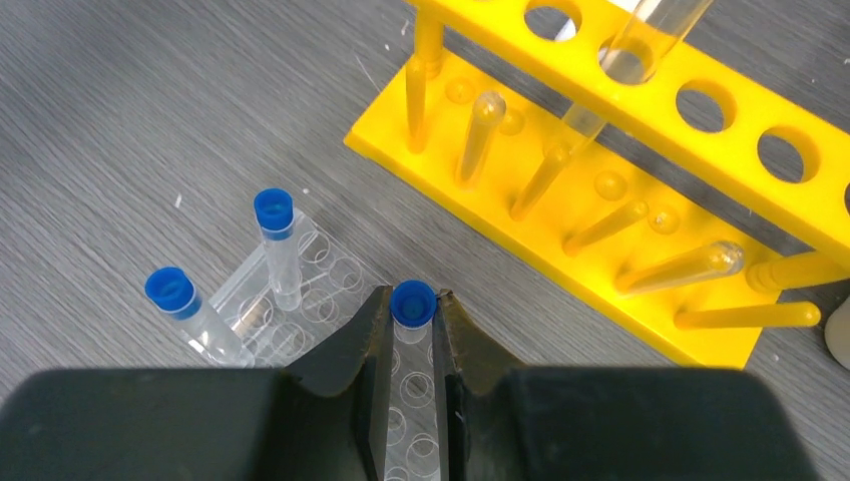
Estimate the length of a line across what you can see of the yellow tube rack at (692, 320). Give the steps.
True size ≈ 21.2 cm
Edges: (414, 53), (823, 282)
Apparent size = √((823 - 414)² + (282 - 53)²) = 469 px
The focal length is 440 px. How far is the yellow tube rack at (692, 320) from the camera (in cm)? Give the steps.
Distance from the camera = focal length × true size / apparent size = 440 × 21.2 / 469 = 19.9 cm
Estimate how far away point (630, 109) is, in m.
0.152
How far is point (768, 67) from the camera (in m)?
0.262
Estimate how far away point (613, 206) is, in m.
0.224
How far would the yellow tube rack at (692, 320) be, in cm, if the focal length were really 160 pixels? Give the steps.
Distance from the camera = focal length × true size / apparent size = 160 × 21.2 / 469 = 7.2 cm
